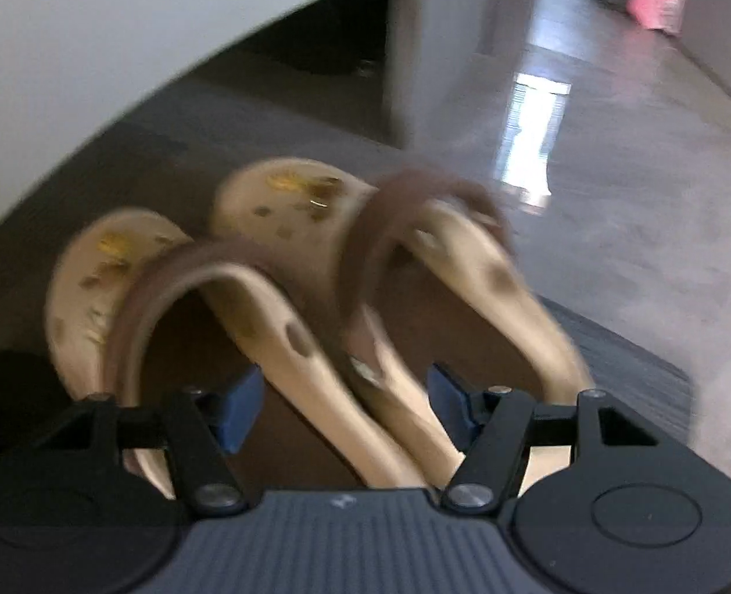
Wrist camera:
how far away is point (675, 381) from point (703, 235)
1. 18.9 centimeters 2. 4.9 centimeters 3. 7.7 centimeters 4. 12.1 centimeters
1
Out of point (221, 66) and point (209, 483), which one is the farther away?
1. point (221, 66) 2. point (209, 483)
1
Camera distance of point (675, 381)?
1. 35.7 centimeters 2. 22.6 centimeters
2
need distance point (205, 400) to point (168, 193)
1. 2.7 centimeters 2. 12.4 centimeters 3. 26.4 centimeters 4. 5.8 centimeters
3
